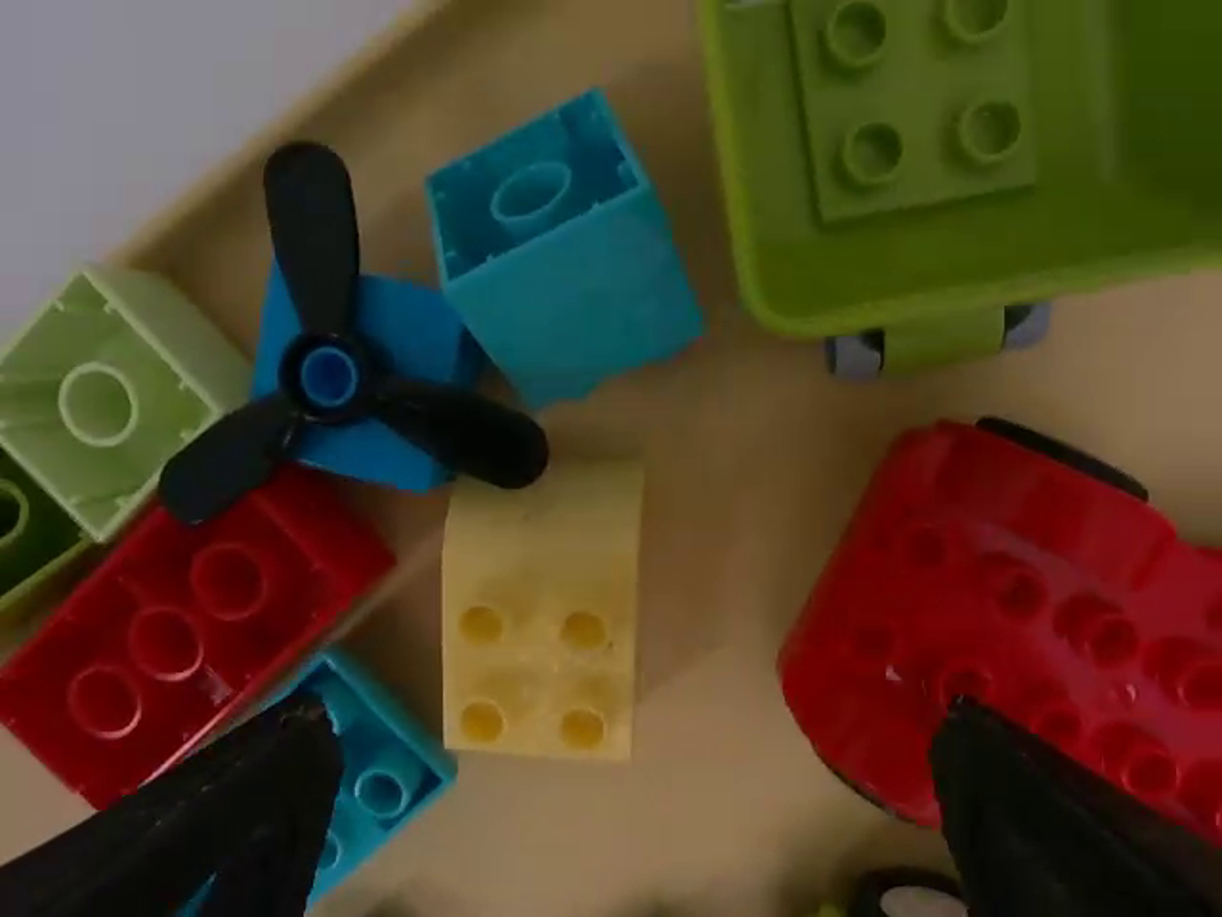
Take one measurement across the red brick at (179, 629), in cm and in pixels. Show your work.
True size ≈ 6.8 cm
Endpoints: (45, 764), (327, 482)
Size in pixels = √((327 − 45)² + (764 − 482)²) = 399 px
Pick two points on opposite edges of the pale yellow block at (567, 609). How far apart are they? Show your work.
True size ≈ 3.1 cm
Endpoints: (442, 604), (636, 612)
Size in pixels = √((636 − 442)² + (612 − 604)²) = 194 px
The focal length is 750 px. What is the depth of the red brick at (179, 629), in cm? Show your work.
Distance from the camera = focal length × true size / size in pixels = 750 × 6.8 / 399 = 12.8 cm
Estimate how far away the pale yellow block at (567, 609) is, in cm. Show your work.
Distance from the camera = focal length × true size / size in pixels = 750 × 3.1 / 194 = 12.0 cm
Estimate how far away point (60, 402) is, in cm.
11.8
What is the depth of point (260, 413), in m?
0.11
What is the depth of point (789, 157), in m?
0.11
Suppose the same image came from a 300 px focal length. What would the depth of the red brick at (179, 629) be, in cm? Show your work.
Distance from the camera = focal length × true size / size in pixels = 300 × 6.8 / 399 = 5.1 cm
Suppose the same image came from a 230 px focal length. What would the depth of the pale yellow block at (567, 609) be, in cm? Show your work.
Distance from the camera = focal length × true size / size in pixels = 230 × 3.1 / 194 = 3.7 cm
